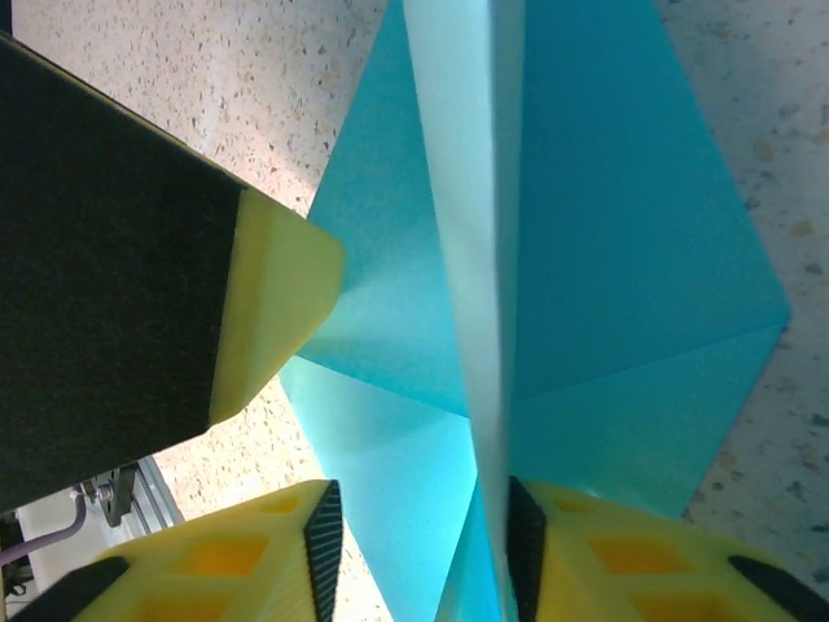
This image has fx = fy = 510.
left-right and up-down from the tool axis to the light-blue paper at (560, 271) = 25 mm right, 38 mm up
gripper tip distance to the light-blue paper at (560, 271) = 50 mm
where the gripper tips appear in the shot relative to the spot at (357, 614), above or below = above
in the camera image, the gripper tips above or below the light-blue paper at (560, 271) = below
